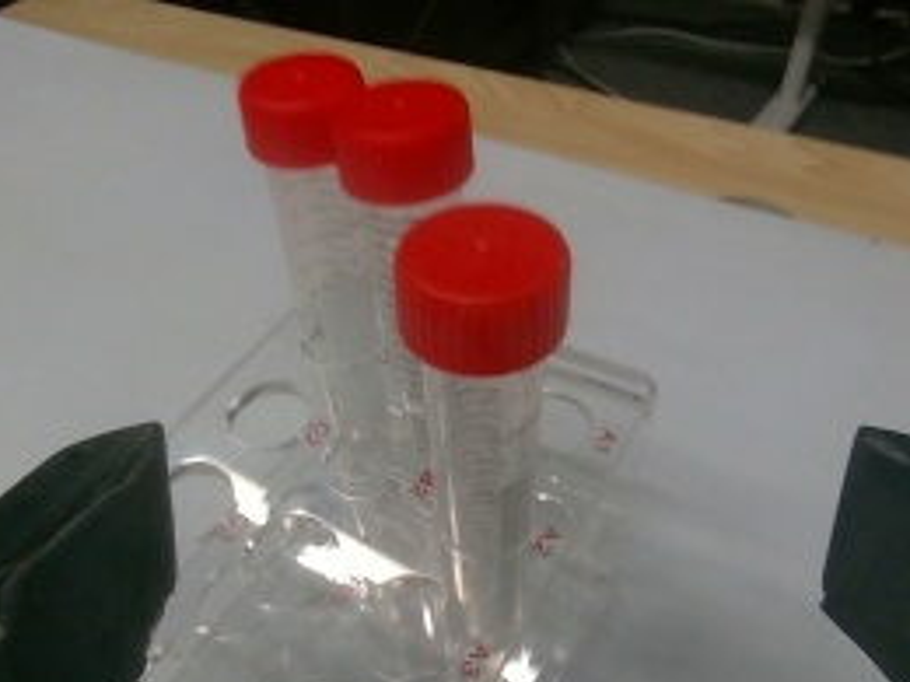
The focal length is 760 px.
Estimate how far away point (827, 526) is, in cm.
20.3
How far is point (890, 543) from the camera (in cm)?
8.0
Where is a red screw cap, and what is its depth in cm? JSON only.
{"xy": [481, 267], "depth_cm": 8.4}
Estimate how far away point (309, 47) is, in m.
0.472
